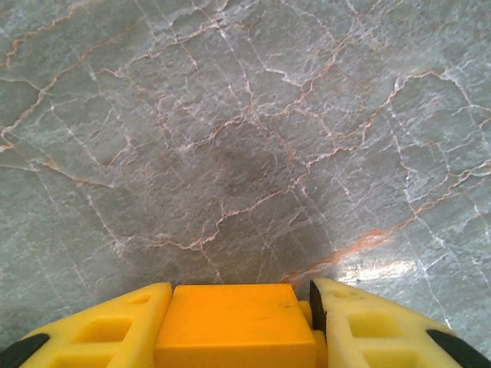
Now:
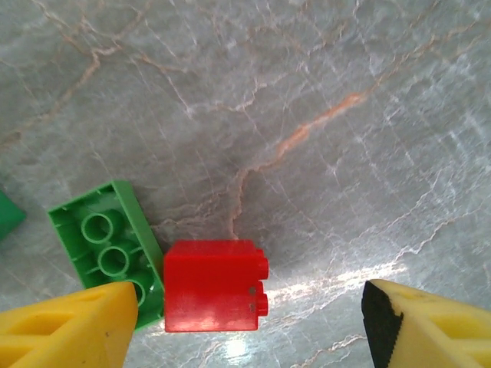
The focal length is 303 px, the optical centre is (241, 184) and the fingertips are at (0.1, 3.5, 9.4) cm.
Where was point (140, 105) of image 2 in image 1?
[45, 234]
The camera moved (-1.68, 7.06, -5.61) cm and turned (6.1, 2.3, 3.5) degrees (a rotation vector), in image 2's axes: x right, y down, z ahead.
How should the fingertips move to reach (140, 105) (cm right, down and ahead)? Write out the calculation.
Same point in image 1: (45, 234)
Lens distortion: small
Corrected for the turn = (45, 234) rotated by (-6.1, -2.3, -3.5) degrees = (26, 283)
Parallax in y = 283 − 105 = 178 px
Pixels from centre = 283 − 184 = 99 px
Depth = (focal length × move down − pixels from centre × move ahead) ÷ parallax = (303 × 7.06 − 99 × (-5.61)) ÷ 178 = (2139.18 − (-555.39)) ÷ 178 = 2694.57 ÷ 178 = 15.1 cm
Right of the camera = (x − centre x) × depth ÷ focal length = (140 − 241) × 15.1 ÷ 303 = -5.0 cm
Down from the camera = (y − centre y) × depth ÷ focal length = (105 − 184) × 15.1 ÷ 303 = -3.9 cm
Offset = (right, down, depth) − fingertips = (-5.0, -3.9, 15.1) − (0.1, 3.5, 9.4) = (-5.1, -7.4, 5.7) cm
Between the fingers? no
